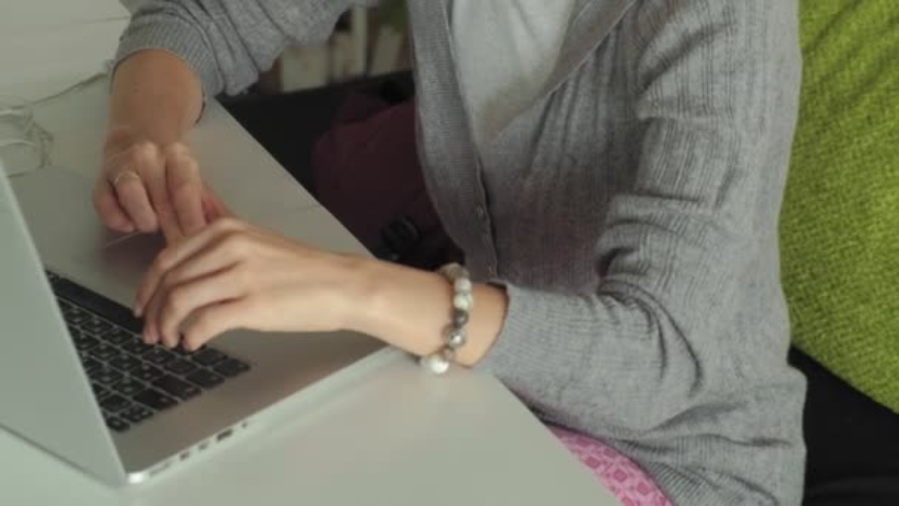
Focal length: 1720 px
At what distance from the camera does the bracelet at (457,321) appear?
111.1 cm

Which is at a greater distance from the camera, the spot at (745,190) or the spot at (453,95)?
the spot at (453,95)

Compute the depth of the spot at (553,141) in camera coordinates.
140.2 cm

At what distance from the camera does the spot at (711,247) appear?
115.4 cm

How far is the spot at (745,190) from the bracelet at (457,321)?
22.3 cm

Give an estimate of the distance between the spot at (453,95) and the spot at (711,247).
39.5 cm

